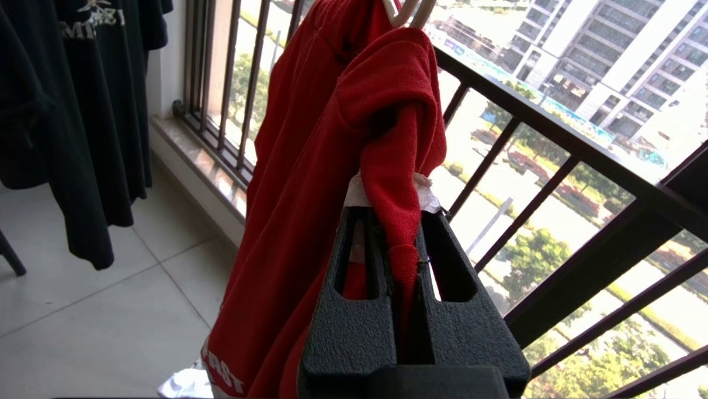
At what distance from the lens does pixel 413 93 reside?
116 mm

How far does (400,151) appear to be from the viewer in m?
0.12

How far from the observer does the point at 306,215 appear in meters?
0.15

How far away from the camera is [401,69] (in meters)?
0.12

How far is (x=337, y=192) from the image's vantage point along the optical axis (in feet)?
0.46

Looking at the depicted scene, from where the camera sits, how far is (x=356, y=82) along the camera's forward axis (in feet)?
0.41

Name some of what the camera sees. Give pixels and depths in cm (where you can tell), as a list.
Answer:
- garment [332, 144]: 13.3 cm
- black shirt [57, 102]
- hanger [405, 6]

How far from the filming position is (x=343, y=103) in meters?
0.13

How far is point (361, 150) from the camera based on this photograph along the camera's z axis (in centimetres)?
12.5
